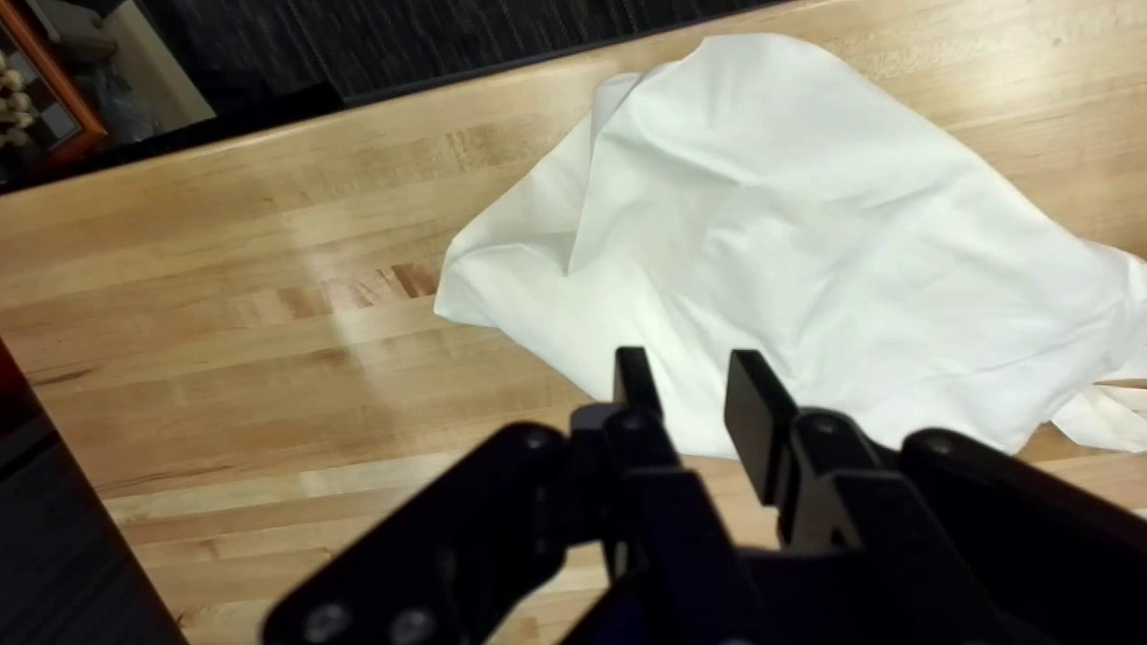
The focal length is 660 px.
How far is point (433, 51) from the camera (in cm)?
141.1
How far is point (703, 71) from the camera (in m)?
0.29
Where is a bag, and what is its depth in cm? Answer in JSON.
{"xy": [806, 225], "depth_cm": 29.7}
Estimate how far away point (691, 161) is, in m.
0.29
